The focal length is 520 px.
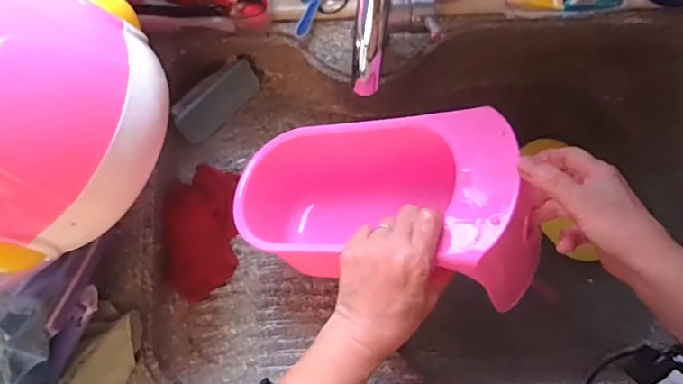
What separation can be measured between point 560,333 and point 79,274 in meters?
0.655

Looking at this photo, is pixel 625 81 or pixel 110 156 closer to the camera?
pixel 110 156

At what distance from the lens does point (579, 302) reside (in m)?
0.780

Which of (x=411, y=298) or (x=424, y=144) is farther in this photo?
(x=424, y=144)

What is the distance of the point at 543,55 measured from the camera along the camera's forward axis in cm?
80.5

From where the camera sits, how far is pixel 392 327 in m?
0.419

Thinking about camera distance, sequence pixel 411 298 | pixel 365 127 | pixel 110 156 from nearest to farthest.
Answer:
pixel 110 156, pixel 411 298, pixel 365 127

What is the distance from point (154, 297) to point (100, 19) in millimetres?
362

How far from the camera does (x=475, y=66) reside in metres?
0.821

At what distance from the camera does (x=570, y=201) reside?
40.6cm

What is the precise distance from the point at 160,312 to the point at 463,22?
55.5 cm

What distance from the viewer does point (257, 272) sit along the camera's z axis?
687 mm

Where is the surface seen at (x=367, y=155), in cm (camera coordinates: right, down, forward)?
(2.7, -3.8, 53.9)

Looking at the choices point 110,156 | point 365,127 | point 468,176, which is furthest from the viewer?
point 365,127

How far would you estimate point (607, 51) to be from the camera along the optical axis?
757 mm

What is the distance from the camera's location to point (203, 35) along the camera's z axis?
70.3cm

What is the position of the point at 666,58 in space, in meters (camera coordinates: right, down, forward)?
(0.452, -0.186, 0.719)

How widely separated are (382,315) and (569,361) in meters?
0.482

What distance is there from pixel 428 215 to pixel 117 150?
248 mm

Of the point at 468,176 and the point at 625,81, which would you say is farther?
the point at 625,81

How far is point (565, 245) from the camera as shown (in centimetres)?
44.7

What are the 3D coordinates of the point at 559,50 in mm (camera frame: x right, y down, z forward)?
(333, -216, 792)

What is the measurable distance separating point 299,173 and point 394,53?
9.87 inches
